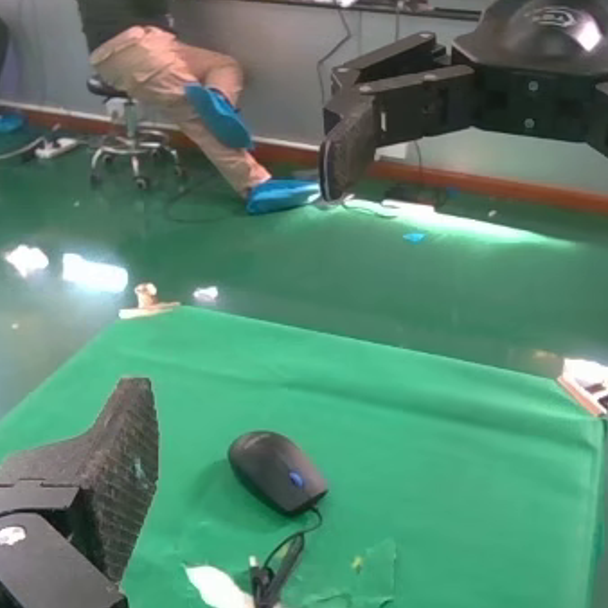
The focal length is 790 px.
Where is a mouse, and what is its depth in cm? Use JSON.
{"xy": [277, 473], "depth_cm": 77.5}
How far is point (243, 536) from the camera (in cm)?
73.7
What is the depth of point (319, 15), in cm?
204.4
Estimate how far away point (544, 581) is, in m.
0.707
